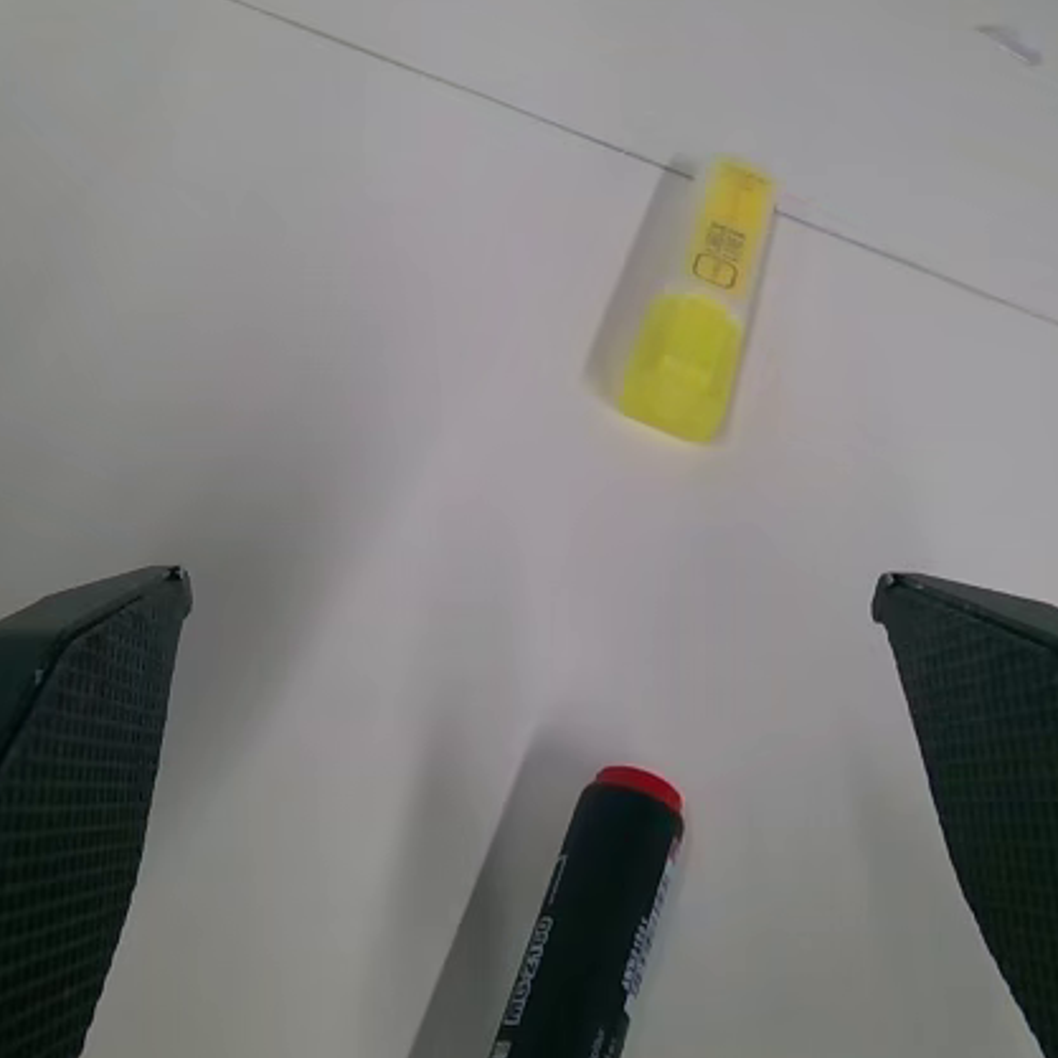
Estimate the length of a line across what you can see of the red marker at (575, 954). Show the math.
Actual span ≈ 1.9 cm
Edges: (530, 940), (641, 975)
Span in pixels = √((641 − 530)² + (975 − 940)²) = 116 px
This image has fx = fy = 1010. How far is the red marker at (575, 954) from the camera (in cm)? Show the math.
Distance from the camera = focal length × actual span / span in pixels = 1010 × 1.9 / 116 = 16.5 cm
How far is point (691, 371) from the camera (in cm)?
25.6
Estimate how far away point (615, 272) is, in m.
0.294
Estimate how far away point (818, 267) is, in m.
0.320
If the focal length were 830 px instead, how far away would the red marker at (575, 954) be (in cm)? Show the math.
Distance from the camera = focal length × actual span / span in pixels = 830 × 1.9 / 116 = 13.6 cm
